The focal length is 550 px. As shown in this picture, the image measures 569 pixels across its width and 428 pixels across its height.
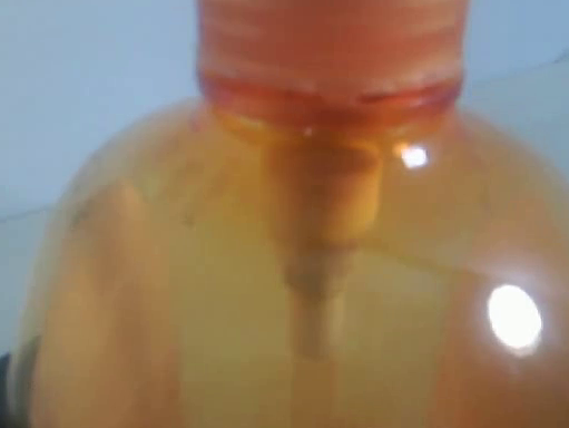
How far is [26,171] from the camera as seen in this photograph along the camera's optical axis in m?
0.529

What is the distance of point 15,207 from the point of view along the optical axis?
558 millimetres

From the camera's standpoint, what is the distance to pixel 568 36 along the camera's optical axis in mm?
466

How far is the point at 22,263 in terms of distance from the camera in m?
0.501

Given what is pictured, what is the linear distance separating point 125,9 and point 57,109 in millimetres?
117

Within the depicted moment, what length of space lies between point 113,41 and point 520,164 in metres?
0.332

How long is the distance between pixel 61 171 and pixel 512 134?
0.406 metres

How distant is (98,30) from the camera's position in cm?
43.5

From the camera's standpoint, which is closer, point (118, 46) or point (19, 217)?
point (118, 46)

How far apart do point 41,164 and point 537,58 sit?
1.528 ft

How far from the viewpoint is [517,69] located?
490 millimetres

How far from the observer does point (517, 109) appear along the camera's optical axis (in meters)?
0.457

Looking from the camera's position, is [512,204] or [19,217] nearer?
[512,204]

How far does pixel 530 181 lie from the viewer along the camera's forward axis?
386mm

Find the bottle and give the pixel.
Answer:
(324, 269)

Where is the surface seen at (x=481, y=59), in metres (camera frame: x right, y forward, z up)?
(0.179, 0.486, 0.140)

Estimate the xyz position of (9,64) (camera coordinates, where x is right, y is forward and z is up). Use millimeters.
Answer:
(-223, 454, 122)
